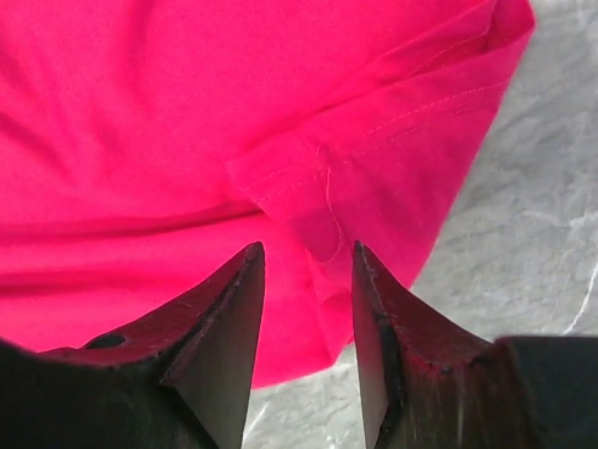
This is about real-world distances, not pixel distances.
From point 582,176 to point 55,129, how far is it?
21.4 centimetres

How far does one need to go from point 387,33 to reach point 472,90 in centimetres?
3.9

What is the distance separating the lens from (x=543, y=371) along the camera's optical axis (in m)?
0.032

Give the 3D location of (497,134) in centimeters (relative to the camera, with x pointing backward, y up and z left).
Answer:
(-18.8, 3.6, -8.0)

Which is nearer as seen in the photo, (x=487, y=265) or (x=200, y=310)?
(x=200, y=310)

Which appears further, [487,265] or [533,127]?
[487,265]

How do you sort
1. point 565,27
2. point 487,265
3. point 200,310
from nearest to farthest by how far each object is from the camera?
point 200,310 < point 565,27 < point 487,265

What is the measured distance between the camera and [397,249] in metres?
0.196

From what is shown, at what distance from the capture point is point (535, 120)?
18.5 cm

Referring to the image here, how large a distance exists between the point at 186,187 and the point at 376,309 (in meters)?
0.125

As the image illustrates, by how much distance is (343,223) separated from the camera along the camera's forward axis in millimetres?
190

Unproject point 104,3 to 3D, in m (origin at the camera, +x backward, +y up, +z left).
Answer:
(-0.174, 0.081, 0.071)

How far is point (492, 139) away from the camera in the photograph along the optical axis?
0.618 ft

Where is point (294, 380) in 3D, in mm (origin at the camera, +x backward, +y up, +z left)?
(-229, -73, 2)

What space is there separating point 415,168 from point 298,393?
120 millimetres

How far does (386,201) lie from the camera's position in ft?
0.617

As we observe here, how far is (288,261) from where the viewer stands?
0.204 m

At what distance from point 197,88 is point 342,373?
0.142 metres

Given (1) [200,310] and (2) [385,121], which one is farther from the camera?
(2) [385,121]

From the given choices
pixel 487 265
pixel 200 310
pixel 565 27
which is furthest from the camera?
pixel 487 265

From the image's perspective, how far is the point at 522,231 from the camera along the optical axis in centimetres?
20.1

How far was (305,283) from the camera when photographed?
0.684 feet
